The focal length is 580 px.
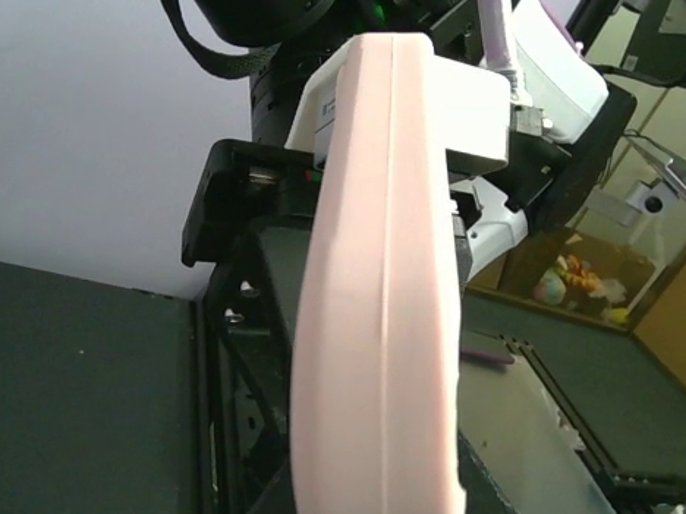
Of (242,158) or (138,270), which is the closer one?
(242,158)

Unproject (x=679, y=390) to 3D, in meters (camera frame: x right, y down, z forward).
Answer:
(1.875, 0.745, 3.089)

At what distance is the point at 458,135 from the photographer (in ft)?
0.45

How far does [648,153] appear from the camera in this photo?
2.204ft

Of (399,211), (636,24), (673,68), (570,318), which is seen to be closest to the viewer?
(399,211)

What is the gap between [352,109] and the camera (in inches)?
3.09

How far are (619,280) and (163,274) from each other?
3.25 meters

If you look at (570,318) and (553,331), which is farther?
(570,318)

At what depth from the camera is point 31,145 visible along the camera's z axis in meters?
0.63

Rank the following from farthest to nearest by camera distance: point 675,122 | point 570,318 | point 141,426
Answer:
1. point 570,318
2. point 675,122
3. point 141,426

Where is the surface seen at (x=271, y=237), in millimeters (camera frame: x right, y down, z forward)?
(-21, -6, 171)

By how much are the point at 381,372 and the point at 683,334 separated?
145.84 inches

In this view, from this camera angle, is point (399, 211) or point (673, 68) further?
point (673, 68)

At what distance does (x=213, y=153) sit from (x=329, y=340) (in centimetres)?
13.8

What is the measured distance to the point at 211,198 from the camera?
0.19 metres

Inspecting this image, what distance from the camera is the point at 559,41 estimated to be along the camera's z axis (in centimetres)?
34.5

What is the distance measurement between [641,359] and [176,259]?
10.611 ft

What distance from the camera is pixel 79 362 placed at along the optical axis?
0.56m

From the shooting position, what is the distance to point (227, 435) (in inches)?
21.62

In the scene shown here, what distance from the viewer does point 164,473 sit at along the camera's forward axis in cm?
49.4

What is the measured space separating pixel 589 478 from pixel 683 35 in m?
0.56

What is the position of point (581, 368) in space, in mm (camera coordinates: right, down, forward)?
(1190, 557, 2810)

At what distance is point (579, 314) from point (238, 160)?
3585 millimetres
